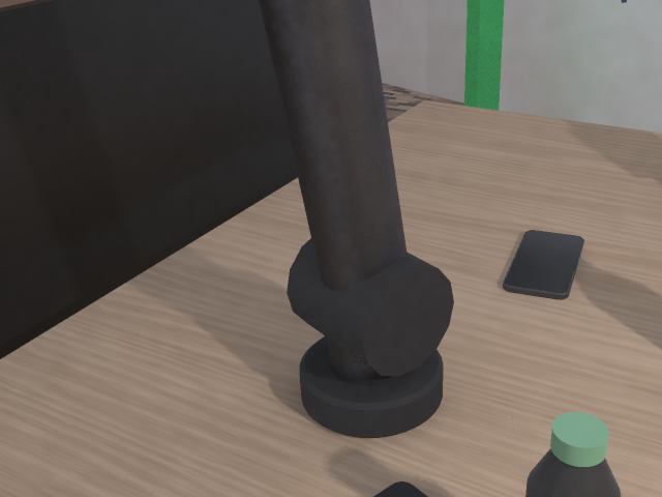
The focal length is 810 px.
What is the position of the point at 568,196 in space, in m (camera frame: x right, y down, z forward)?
(0.311, -0.069, 1.049)

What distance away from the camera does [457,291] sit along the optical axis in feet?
2.774

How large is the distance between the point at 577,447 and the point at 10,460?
44.8 cm

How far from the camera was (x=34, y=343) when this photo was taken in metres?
0.798

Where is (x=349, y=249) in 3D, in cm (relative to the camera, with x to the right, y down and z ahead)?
(1.3, 0.0, 58.8)

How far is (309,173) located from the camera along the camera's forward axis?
56.4 cm

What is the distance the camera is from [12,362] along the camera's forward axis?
77.0cm

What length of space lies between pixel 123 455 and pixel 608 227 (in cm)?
61.9

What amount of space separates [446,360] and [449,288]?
12.7cm

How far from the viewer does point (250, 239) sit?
0.978 m

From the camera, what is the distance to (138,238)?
1091 mm

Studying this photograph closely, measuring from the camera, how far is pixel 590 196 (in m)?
1.046

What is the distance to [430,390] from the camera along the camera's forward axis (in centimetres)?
64.8

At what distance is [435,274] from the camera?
2.022 ft

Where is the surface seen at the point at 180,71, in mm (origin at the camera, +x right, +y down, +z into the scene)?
(-200, -235, 1094)

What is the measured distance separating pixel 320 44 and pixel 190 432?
338 millimetres
